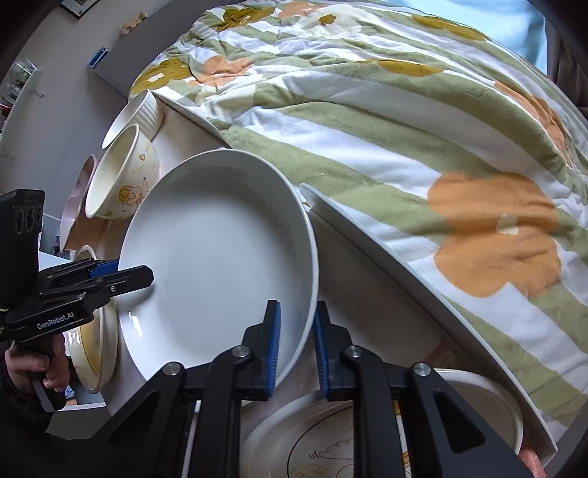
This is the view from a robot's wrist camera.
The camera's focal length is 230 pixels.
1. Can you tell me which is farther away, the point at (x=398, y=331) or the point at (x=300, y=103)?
The point at (x=300, y=103)
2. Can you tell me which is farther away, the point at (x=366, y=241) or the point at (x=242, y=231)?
The point at (x=242, y=231)
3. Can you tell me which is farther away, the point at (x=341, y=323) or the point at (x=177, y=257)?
The point at (x=177, y=257)
